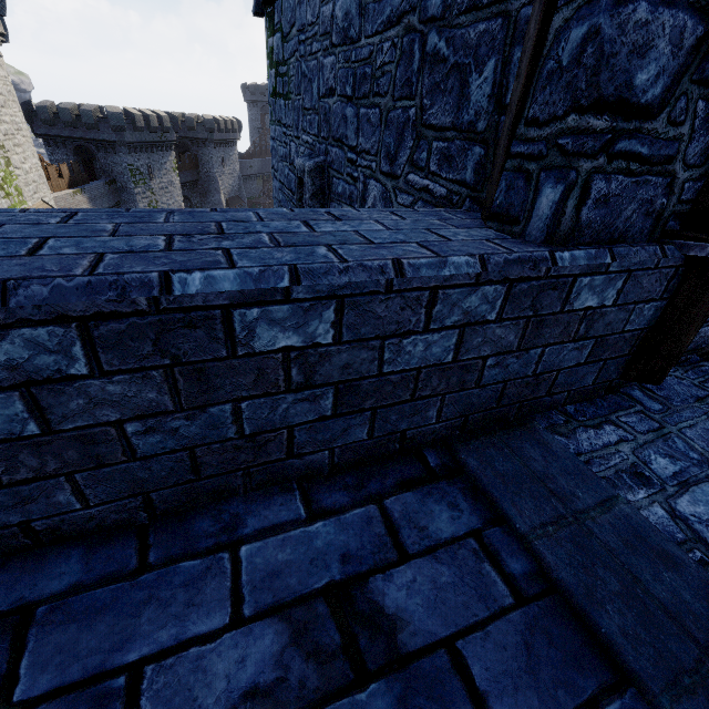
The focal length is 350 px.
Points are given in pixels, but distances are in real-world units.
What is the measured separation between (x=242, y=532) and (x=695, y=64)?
2.57 m

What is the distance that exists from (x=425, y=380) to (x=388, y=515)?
0.62 m

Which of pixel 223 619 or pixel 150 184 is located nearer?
pixel 223 619

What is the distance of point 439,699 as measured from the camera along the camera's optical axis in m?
1.05

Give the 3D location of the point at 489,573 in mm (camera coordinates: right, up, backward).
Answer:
(522, -848, -1374)

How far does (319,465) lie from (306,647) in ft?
2.20

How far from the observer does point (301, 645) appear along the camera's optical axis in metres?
1.15

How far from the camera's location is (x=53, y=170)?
3194cm

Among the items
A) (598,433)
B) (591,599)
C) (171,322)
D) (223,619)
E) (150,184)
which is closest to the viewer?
(171,322)

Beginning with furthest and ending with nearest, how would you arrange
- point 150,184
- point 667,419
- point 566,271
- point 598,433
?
point 150,184 → point 667,419 → point 598,433 → point 566,271

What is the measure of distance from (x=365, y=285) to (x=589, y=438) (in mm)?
1668

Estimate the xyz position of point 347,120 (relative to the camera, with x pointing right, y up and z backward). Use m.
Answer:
(-0.08, 2.59, -3.91)

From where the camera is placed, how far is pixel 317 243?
140cm

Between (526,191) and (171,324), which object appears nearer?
(171,324)

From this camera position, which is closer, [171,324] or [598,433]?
[171,324]

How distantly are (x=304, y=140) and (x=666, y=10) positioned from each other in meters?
5.14

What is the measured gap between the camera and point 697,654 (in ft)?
3.82

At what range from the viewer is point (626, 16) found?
124cm

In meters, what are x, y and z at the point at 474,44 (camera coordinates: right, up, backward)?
(0.71, 1.83, -2.09)

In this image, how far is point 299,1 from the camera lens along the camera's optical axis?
482 centimetres

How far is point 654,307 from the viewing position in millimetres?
2004

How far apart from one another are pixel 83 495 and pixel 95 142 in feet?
171

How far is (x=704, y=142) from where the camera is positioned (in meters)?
1.62
